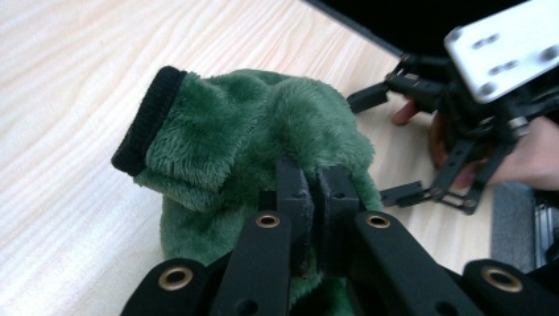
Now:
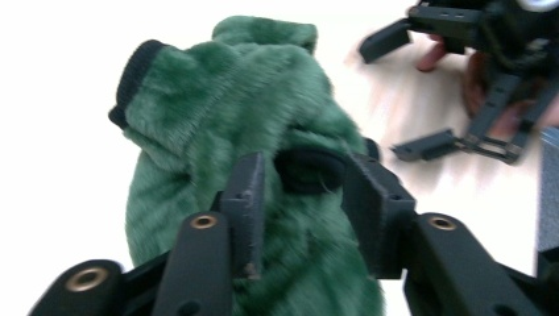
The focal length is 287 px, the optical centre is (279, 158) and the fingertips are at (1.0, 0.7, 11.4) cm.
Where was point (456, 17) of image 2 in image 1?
[425, 88]
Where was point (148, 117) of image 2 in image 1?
[173, 156]
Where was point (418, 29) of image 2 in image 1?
[395, 92]
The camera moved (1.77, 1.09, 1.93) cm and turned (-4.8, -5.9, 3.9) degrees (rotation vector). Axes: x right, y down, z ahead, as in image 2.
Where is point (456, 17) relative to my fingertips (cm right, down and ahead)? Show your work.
In image 1: (425, 88)
Lens distortion: small
Corrected for the turn = (425, 88) rotated by (4.8, 5.9, -3.9) degrees = (463, 45)
Disparity in y = 45 - 17 = 28 px
Pixels from centre = 45 - 158 = -113 px
Depth = (focal length * move down - pixels from centre * move ahead) / disparity = (287 * 1.09 - (-113) * 1.93) / 28 = (312.83 - (-218.09)) / 28 = 530.92 / 28 = 19.0 cm
Right of the camera ≈ 11.9 cm
Down from the camera ≈ -9.4 cm
Offset = (right, down, depth) - fingertips = (11.9, -9.4, 19.0) - (1.0, 0.7, 11.4) = (10.9, -10.1, 7.6) cm
Would the fingertips close on that exact spot? no
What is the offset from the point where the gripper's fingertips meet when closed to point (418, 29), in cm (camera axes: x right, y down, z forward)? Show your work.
In image 1: (395, 92)
Lens distortion: small
Corrected for the turn = (395, 92) rotated by (4.8, 5.9, -3.9) degrees = (428, 53)
Disparity in y = 53 - 29 = 24 px
Pixels from centre = 53 - 158 = -105 px
Depth = (focal length * move down - pixels from centre * move ahead) / disparity = (287 * 1.09 - (-105) * 1.93) / 24 = (312.83 - (-202.65)) / 24 = 515.48 / 24 = 21.5 cm
Right of the camera = (x - centre x) * depth / focal length = (418 - 279) * 21.5 / 287 = 10.4 cm
Down from the camera = (y - centre y) * depth / focal length = (29 - 158) * 21.5 / 287 = -9.7 cm
Offset = (right, down, depth) - fingertips = (10.4, -9.7, 21.5) - (1.0, 0.7, 11.4) = (9.4, -10.4, 10.1) cm
Would the fingertips close on that exact spot? no
